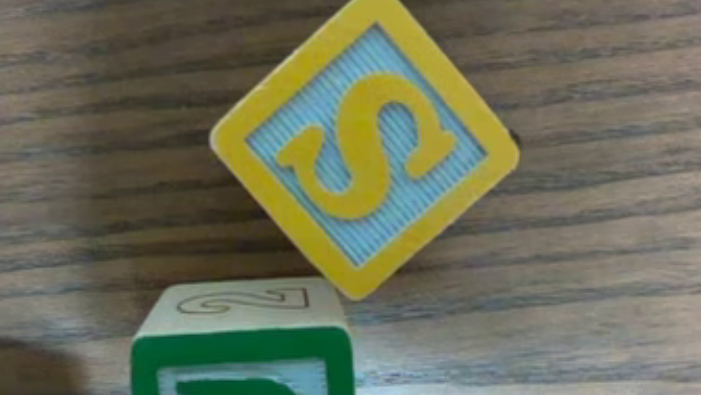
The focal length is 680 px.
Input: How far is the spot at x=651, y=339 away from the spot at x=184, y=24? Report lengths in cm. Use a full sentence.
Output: The distance from the spot at x=651, y=339 to the spot at x=184, y=24 is 9.8 centimeters.
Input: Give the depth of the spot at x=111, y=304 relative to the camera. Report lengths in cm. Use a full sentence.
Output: In this image, the depth of the spot at x=111, y=304 is roughly 11.5 centimeters.
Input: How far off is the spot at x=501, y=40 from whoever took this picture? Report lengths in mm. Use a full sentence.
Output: The range from the camera to the spot at x=501, y=40 is 117 millimeters.
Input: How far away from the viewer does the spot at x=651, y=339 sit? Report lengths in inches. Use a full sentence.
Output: The spot at x=651, y=339 is at a depth of 5.0 inches.
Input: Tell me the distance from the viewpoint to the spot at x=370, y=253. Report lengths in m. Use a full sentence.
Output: Looking through the camera, the spot at x=370, y=253 is about 0.088 meters away.
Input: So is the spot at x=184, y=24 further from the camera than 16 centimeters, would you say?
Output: no
